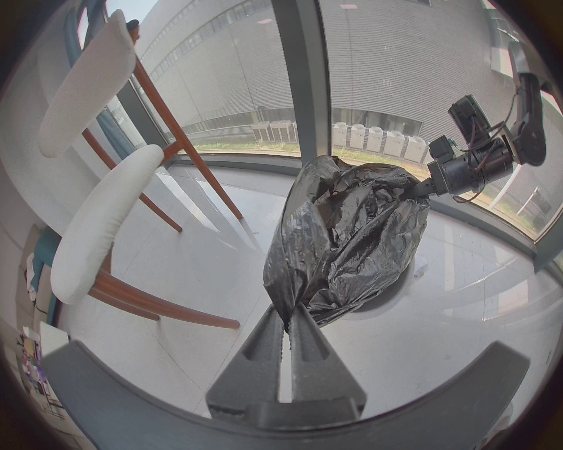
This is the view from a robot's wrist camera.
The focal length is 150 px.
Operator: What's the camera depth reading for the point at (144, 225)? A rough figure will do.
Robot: 32 in
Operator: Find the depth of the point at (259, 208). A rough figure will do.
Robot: 26 in
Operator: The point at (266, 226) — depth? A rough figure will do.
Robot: 24 in
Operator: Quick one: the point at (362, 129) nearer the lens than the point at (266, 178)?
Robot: Yes
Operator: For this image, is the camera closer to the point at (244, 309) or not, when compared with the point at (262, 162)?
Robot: Yes
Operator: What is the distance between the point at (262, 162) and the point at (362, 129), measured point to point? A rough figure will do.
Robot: 20 in
